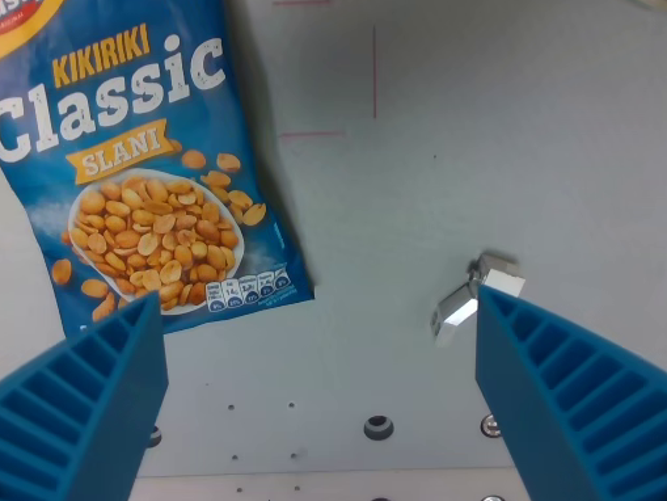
[request] Estimate the distance between the camera and the grey table at <478, 150>.
[reply] 41.4 centimeters
[request] Give me the depth of the surface at <413, 365>.
[reply] 46.0 centimeters
[request] Taking 84 centimeters as the threshold, is the surface at <34, 202> beyond it from the camera? True or false?
[reply] false
[request] Along the viewing direction, how far away is the surface at <431, 218>?
[reply] 42.7 centimeters
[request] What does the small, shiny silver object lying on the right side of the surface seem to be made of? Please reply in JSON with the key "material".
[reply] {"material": "metal"}
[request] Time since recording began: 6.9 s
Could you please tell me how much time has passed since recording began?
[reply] 6.9 seconds
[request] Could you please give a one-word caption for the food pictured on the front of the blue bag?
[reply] Peanuts
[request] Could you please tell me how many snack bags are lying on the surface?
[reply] There is one snack bag on the surface.
